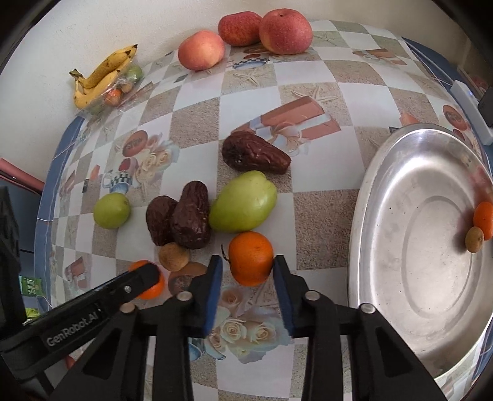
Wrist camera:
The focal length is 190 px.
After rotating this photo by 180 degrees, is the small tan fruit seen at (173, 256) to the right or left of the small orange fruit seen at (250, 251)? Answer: right
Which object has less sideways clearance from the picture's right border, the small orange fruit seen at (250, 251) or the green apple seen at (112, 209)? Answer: the small orange fruit
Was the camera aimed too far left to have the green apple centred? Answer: no
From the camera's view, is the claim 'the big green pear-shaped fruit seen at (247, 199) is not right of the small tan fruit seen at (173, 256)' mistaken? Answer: yes
